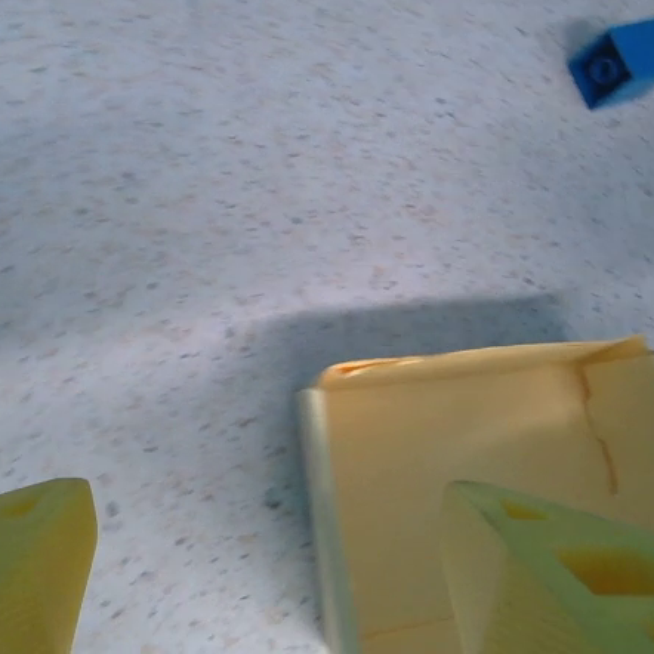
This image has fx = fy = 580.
**Question:** is the cube on the gripper's right side
Return a boolean.
**Answer:** True

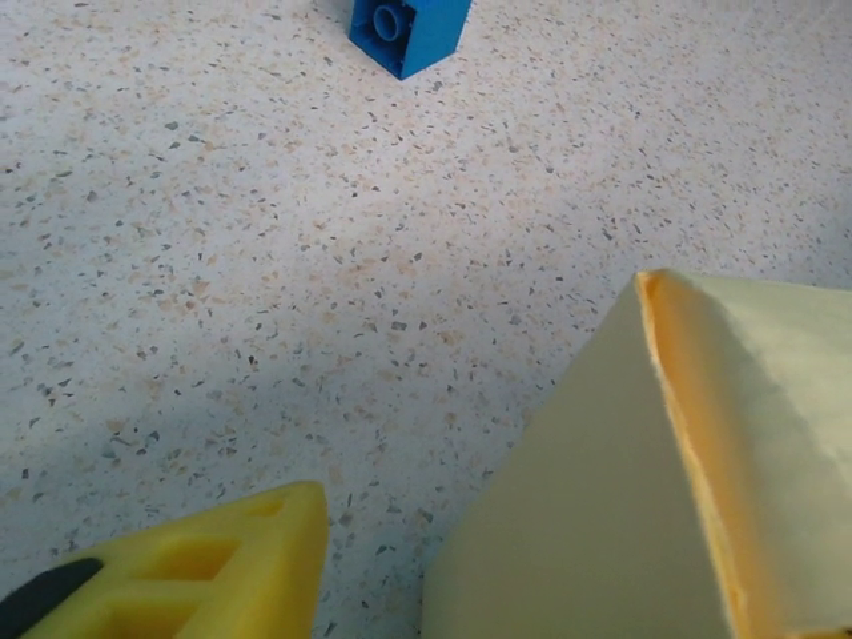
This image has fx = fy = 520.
**Question:** is the blue cube located at <408, 29> on the gripper's right side
Return a boolean.
**Answer:** False

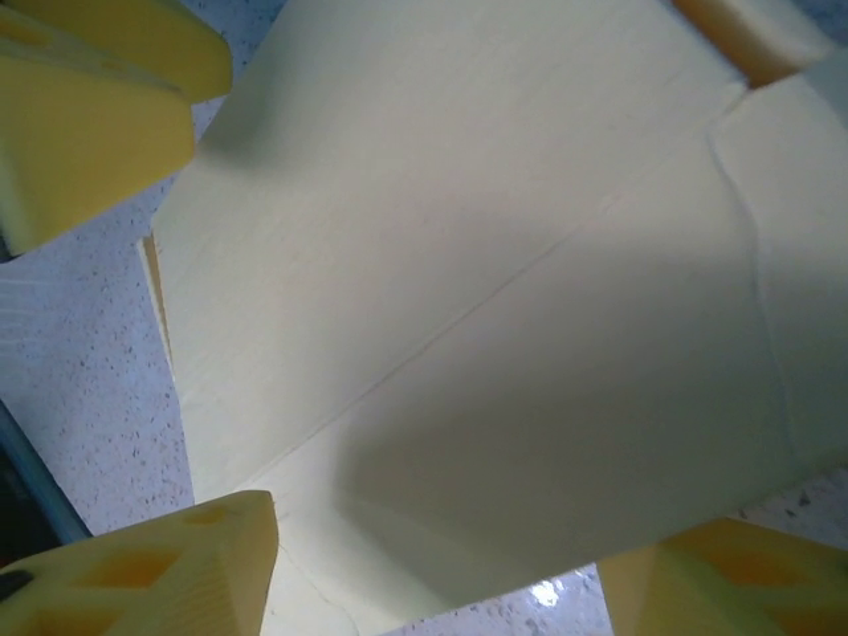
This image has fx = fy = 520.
**Question:** is the paper box located at <504, 305> on the gripper's right side
Return a boolean.
**Answer:** True

